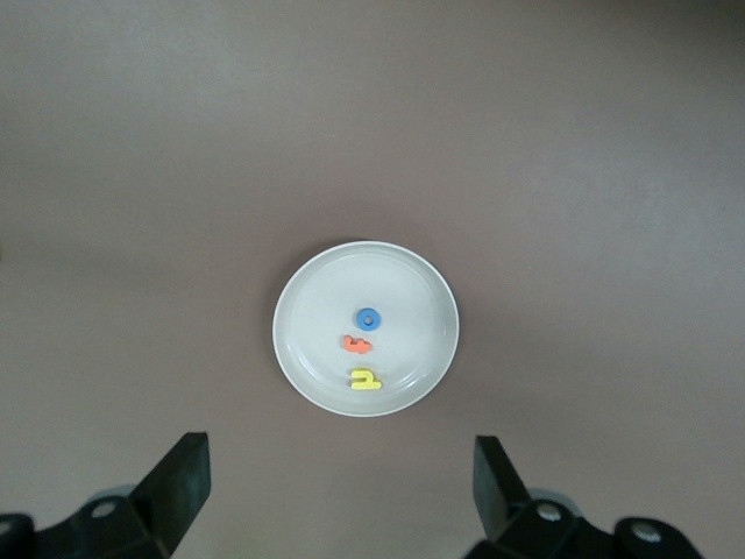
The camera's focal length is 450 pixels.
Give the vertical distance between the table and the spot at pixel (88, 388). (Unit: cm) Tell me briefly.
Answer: Relative to the table, the height of the spot at pixel (88, 388) is 0.0 cm.
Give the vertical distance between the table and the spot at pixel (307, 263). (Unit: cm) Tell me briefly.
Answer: Relative to the table, the height of the spot at pixel (307, 263) is 2.5 cm.
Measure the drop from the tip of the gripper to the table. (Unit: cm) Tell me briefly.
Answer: The fingertips are 33.1 cm off the table.
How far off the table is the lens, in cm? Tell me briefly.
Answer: The lens's height over the table is 47.7 cm.
